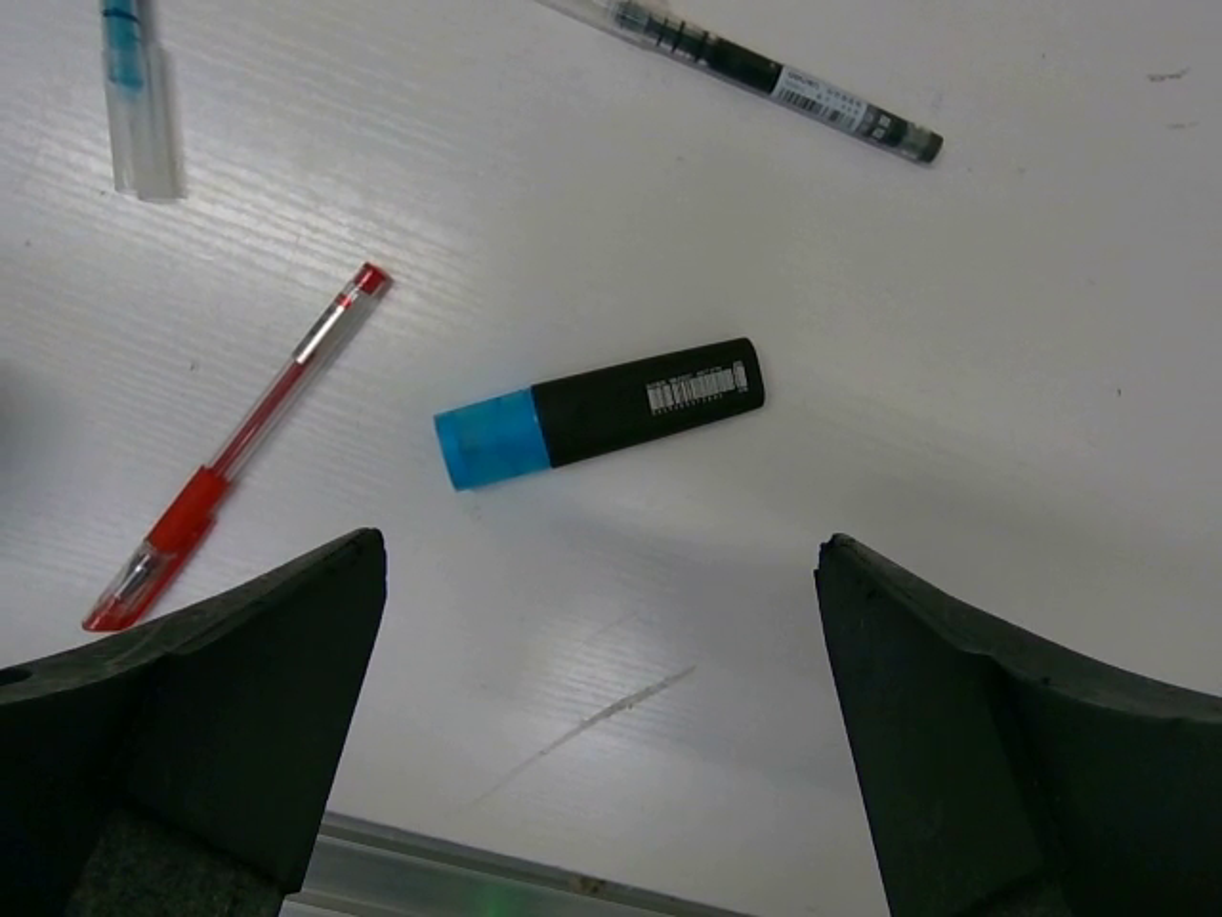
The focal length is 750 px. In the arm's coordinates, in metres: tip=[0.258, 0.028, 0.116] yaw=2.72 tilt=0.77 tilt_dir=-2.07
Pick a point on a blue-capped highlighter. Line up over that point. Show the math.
Blue-capped highlighter: at (562, 421)
Spot straight below the gripper: (589, 477)
Error right in the image ≈ -0.009 m
Error up in the image ≈ 0.019 m
Image right, in the arm's axes = (cos(yaw), sin(yaw)) = (cos(2.72), sin(2.72)) = (-0.912, 0.409)
Image up, in the arm's axes = (-sin(yaw), cos(yaw)) = (-0.409, -0.912)
Move = error right · image right + error up · image up = -0.009 · (-0.912, 0.409) + 0.019 · (-0.409, -0.912) = (0.000, -0.021) m
New position = tip + move = (0.258, 0.028) + (0.000, -0.021) = (0.258, 0.007) m
Length of the move = √(0.000² + (-0.021)²) = 0.021 m
Lined up before the move (within 0.02 m)? 0.021 ≥ 0.02, so no
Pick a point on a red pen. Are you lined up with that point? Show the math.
Red pen: at (180, 530)
Spot straight below the gripper: (589, 477)
Error right in the image ≈ -0.131 m
Error up in the image ≈ -0.015 m
Image right, in the arm's axes = (cos(yaw), sin(yaw)) = (cos(2.72), sin(2.72)) = (-0.912, 0.409)
Image up, in the arm's axes = (-sin(yaw), cos(yaw)) = (-0.409, -0.912)
Move = error right · image right + error up · image up = -0.131 · (-0.912, 0.409) + (-0.015) · (-0.409, -0.912) = (0.126, -0.040) m
New position = tip + move = (0.258, 0.028) + (0.126, -0.040) = (0.384, -0.012) m
Length of the move = √(0.126² + (-0.040)²) = 0.132 m
Lined up (within 0.02 m)? 0.132 ≥ 0.02, so no
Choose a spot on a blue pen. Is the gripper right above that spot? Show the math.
Blue pen: at (142, 151)
Spot straight below the gripper: (589, 477)
Error right in the image ≈ -0.137 m
Error up in the image ≈ 0.103 m
Image right, in the arm's axes = (cos(yaw), sin(yaw)) = (cos(2.72), sin(2.72)) = (-0.912, 0.409)
Image up, in the arm's axes = (-sin(yaw), cos(yaw)) = (-0.409, -0.912)
Move = error right · image right + error up · image up = -0.137 · (-0.912, 0.409) + 0.103 · (-0.409, -0.912) = (0.083, -0.150) m
New position = tip + move = (0.258, 0.028) + (0.083, -0.150) = (0.341, -0.122) m
Length of the move = √(0.083² + (-0.150)²) = 0.171 m
Lined up (within 0.02 m)? 0.171 ≥ 0.02, so no
